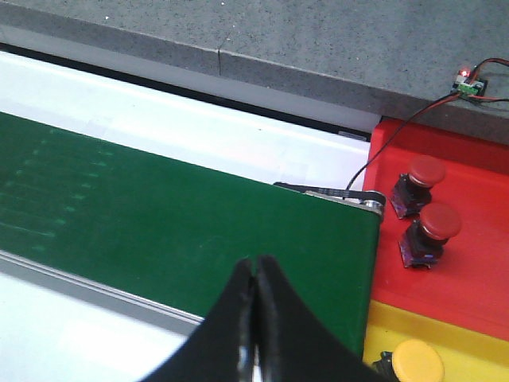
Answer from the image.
How much must you move, and which ways, to put your fingers on the yellow button at x=416, y=361, in millimetres?
Right 118 millimeters / down 156 millimeters / forward 130 millimeters
How far forward, along the gripper's axis, is the red tray at x=464, y=292 from the tips of the jaws, in millimetres?
242 millimeters
Would the red button at x=441, y=220 remain out ahead of the end effector after it moves 400 millimeters forward? Answer yes or no.
No
Forward gap along the gripper's axis between gripper tips and the yellow tray at x=474, y=357, in millimetres?
187 millimeters
Figure out whether the yellow tray at x=474, y=357 lies left or right of the hand.
Right
Please say if the red button at x=441, y=220 is on the left or right of the tool.
Right
